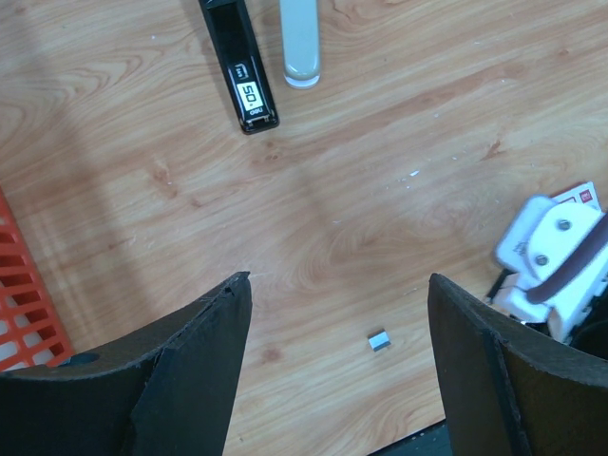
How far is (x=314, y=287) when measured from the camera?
35.0cm

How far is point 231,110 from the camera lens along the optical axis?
34.8cm

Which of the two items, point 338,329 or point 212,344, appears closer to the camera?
point 212,344

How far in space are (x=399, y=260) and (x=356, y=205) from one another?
6.0cm

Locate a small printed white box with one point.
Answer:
[582, 195]

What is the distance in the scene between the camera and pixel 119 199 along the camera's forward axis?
34.8 cm

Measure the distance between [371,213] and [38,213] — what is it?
0.27 m

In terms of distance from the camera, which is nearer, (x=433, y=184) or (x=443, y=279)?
(x=443, y=279)

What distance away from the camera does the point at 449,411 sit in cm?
11.5

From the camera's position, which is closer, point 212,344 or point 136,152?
point 212,344

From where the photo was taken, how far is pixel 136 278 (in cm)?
34.9

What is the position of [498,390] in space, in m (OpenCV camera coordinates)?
(0.040, 0.033, 0.080)

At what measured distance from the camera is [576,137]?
0.35 m

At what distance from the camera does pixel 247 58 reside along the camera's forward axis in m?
0.31

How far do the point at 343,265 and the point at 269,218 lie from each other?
74mm

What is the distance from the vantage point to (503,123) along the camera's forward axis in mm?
349

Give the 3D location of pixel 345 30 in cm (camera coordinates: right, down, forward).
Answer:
(3.6, -16.7, 34.7)

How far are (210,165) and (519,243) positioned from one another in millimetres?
248
